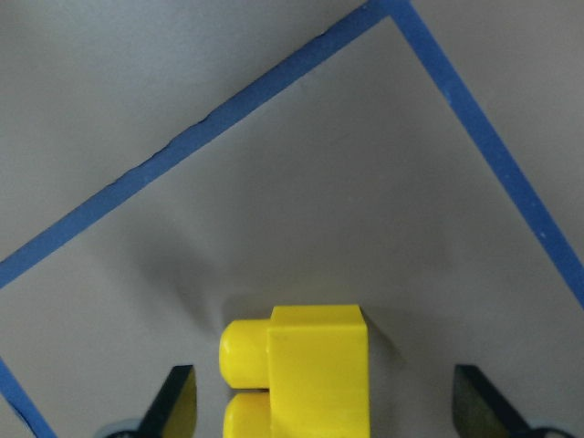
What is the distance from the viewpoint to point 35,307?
191 mm

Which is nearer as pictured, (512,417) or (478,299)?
(512,417)

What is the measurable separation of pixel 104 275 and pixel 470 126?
0.565 feet

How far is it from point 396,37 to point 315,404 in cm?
15.2

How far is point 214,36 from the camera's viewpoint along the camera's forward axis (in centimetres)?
18.0

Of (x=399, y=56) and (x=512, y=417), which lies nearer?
(x=512, y=417)

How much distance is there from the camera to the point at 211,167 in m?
0.184

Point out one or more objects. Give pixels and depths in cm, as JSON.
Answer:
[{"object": "block", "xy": [306, 366], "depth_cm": 15.8}]

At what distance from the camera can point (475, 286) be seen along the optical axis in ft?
0.602

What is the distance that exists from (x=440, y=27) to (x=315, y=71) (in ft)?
0.182

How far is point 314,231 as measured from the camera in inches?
7.26

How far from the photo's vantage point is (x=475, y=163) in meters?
0.180

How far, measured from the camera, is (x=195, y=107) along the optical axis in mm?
183

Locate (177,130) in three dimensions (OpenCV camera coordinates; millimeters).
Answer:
(-51, -39, 183)

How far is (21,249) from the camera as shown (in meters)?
0.189

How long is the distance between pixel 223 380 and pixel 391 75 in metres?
0.153

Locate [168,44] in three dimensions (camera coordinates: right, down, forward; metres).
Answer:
(-0.054, -0.076, 0.181)
